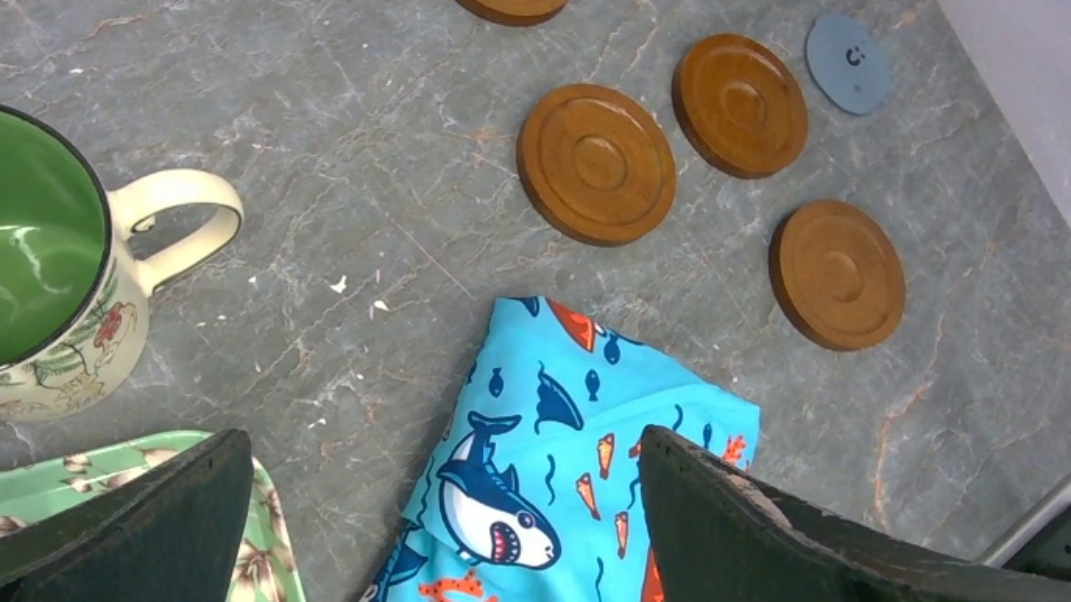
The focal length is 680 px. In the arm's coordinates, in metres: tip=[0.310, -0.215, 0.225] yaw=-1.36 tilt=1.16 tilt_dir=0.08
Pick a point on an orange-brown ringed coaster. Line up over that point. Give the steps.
Orange-brown ringed coaster: at (597, 172)
Spot straight below the gripper: (331, 497)
Gap right in the picture ~ 0.161 m
Gap up in the picture ~ 0.205 m
Picture right, in the arm's axes = (cos(yaw), sin(yaw)) = (cos(-1.36), sin(-1.36)) = (0.209, -0.978)
Picture up, in the arm's axes = (-sin(yaw), cos(yaw)) = (0.978, 0.209)
Move = gap right * picture right + gap up * picture up = 0.161 * (0.209, -0.978) + 0.205 * (0.978, 0.209) = (0.234, -0.115) m
New position = tip + move = (0.310, -0.215) + (0.234, -0.115) = (0.544, -0.330) m
Distance to move = sqrt(0.234**2 + (-0.115)**2) = 0.261 m
Lined up already (within 0.02 m)? 0.261 >= 0.02, so no
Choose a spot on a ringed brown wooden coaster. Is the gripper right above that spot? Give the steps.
Ringed brown wooden coaster: at (739, 106)
Spot straight below the gripper: (331, 497)
Gap right in the picture ~ 0.279 m
Gap up in the picture ~ 0.275 m
Picture right, in the arm's axes = (cos(yaw), sin(yaw)) = (cos(-1.36), sin(-1.36)) = (0.209, -0.978)
Picture up, in the arm's axes = (-sin(yaw), cos(yaw)) = (0.978, 0.209)
Move = gap right * picture right + gap up * picture up = 0.279 * (0.209, -0.978) + 0.275 * (0.978, 0.209) = (0.327, -0.215) m
New position = tip + move = (0.310, -0.215) + (0.327, -0.215) = (0.637, -0.430) m
Distance to move = sqrt(0.327**2 + (-0.215)**2) = 0.391 m
Lined up (within 0.02 m)? 0.391 >= 0.02, so no
